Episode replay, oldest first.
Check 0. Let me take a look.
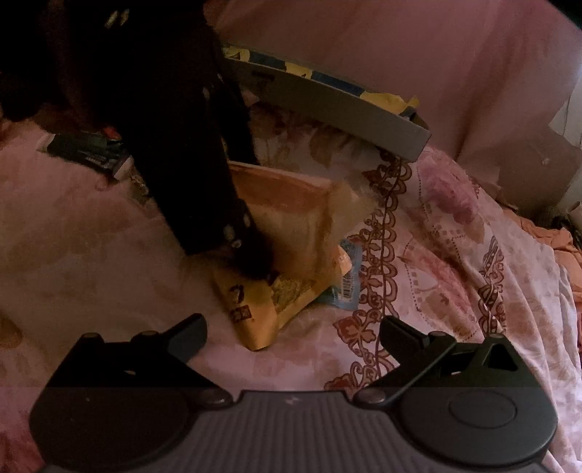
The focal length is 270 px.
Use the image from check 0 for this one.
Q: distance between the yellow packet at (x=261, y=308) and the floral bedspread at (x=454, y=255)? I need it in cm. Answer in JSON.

{"estimate_cm": 21}

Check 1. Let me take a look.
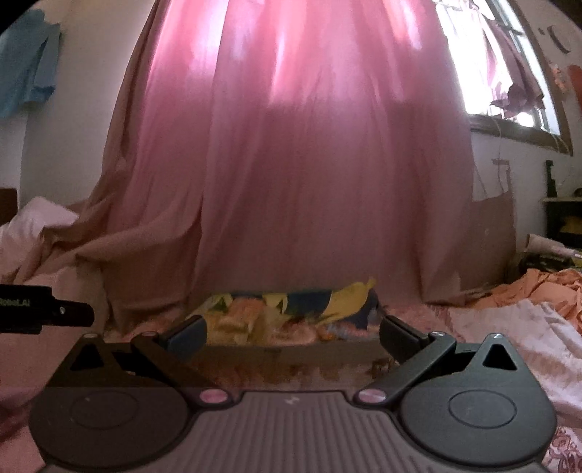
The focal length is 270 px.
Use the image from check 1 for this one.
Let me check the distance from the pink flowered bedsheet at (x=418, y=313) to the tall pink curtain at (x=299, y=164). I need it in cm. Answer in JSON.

{"estimate_cm": 42}

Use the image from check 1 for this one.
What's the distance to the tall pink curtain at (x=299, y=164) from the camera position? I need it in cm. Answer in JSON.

{"estimate_cm": 61}

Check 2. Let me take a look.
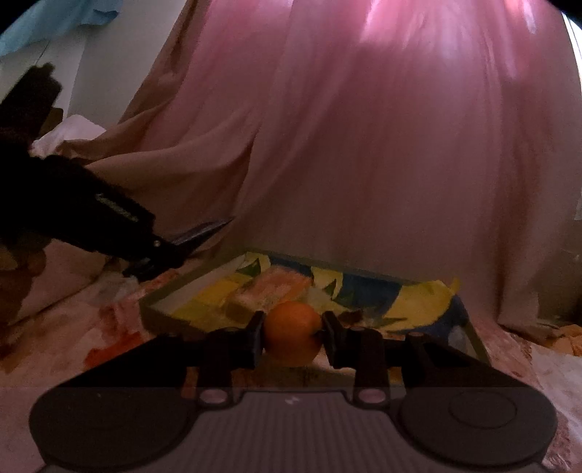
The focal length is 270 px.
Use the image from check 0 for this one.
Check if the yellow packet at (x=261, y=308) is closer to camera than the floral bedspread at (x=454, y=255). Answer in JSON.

{"estimate": true}

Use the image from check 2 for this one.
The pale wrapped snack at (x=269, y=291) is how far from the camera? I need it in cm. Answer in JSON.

{"estimate_cm": 24}

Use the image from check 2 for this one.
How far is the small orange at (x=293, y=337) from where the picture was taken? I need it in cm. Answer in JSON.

{"estimate_cm": 12}

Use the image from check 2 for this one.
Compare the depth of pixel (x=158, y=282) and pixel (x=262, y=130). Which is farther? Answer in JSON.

{"estimate": "pixel (x=262, y=130)"}

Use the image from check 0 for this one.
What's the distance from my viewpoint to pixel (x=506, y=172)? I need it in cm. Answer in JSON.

{"estimate_cm": 50}

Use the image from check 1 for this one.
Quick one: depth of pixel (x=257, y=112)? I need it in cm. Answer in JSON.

{"estimate_cm": 64}

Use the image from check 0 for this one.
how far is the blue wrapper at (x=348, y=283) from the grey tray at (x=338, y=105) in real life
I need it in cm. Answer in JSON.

{"estimate_cm": 15}

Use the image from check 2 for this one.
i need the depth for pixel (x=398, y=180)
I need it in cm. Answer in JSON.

{"estimate_cm": 43}

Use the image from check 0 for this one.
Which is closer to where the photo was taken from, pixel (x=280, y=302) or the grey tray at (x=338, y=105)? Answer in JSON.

{"estimate": "pixel (x=280, y=302)"}

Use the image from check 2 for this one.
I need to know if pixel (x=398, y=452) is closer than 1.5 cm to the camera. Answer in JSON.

{"estimate": false}

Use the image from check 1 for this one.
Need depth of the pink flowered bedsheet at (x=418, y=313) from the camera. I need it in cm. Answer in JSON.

{"estimate_cm": 45}

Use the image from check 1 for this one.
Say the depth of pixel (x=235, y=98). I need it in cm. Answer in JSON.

{"estimate_cm": 55}

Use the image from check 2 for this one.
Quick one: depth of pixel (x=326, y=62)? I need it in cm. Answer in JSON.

{"estimate_cm": 43}

